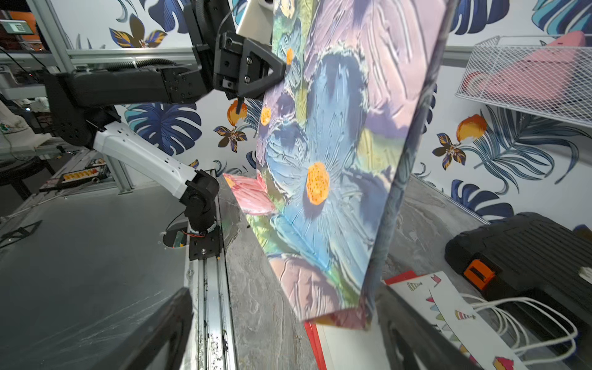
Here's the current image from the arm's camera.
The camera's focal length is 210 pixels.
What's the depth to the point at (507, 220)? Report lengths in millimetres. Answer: 501 mm
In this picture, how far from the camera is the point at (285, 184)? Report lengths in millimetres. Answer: 222 mm
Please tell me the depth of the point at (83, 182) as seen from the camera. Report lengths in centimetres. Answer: 75.0 cm
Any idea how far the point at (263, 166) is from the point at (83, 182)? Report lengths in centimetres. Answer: 85.8 cm
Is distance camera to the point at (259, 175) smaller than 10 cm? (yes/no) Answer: no
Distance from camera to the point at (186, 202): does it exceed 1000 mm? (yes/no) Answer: no
